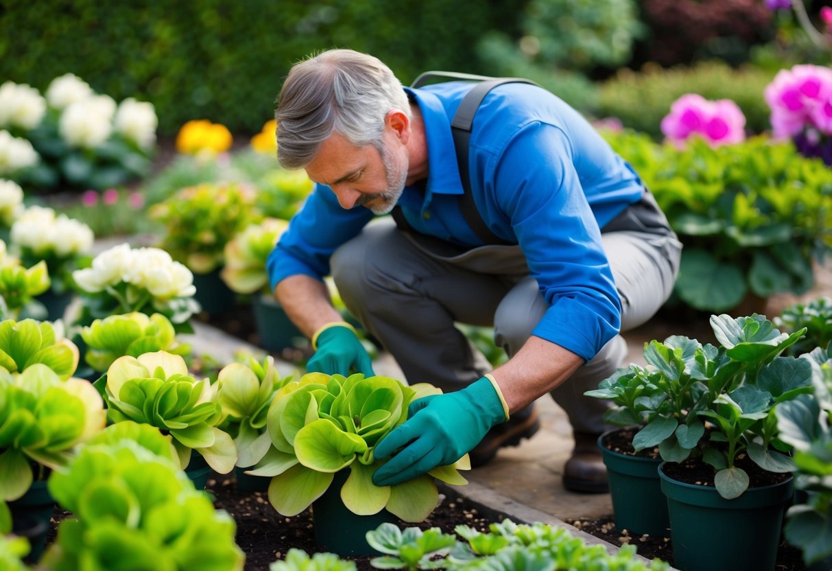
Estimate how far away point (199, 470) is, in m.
2.041
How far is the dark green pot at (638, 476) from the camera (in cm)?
211.5
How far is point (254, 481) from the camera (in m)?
2.363
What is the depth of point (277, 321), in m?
3.727
